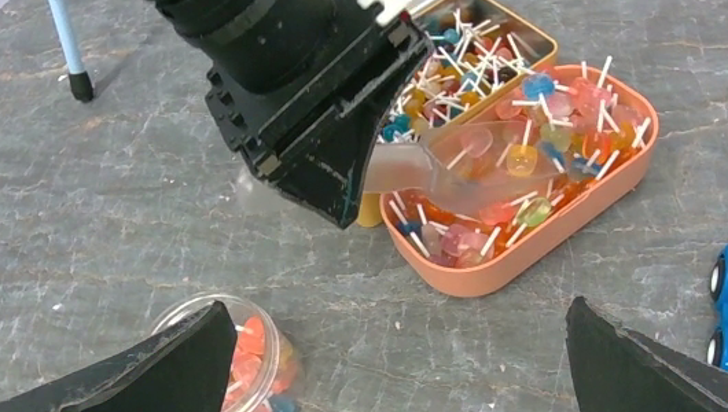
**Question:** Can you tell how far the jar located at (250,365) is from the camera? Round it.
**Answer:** About 14 in.

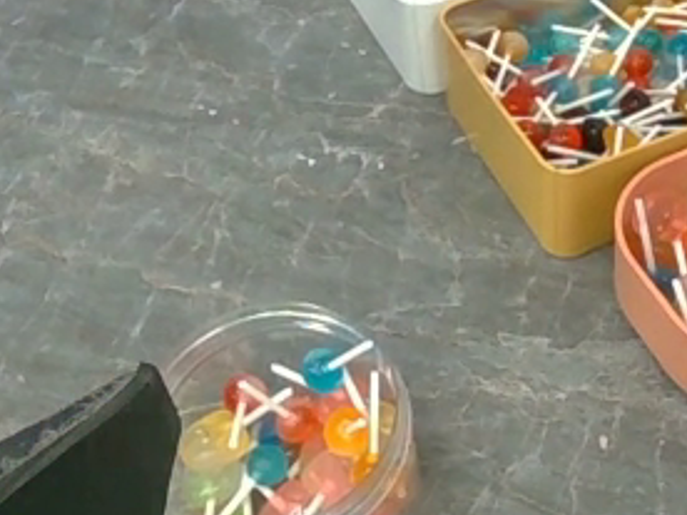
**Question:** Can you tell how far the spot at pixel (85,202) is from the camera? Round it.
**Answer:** About 19 in.

